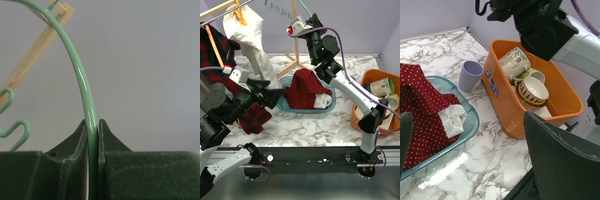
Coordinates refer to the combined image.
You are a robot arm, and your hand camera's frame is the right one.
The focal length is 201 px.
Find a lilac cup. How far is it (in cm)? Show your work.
Pixel: (470, 75)
Endpoints: (464, 91), (475, 61)
Apparent size = sqrt((475 - 464)^2 + (91 - 61)^2) = 32 px
Real size: about 11.9 cm
Distance from the camera = focal length * real size / apparent size = 201 * 11.9 / 32 = 74.7 cm
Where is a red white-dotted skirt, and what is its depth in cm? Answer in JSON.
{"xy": [413, 98], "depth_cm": 48.7}
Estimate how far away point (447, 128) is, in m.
0.58
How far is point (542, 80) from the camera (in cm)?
82.7
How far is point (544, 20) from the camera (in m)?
0.25
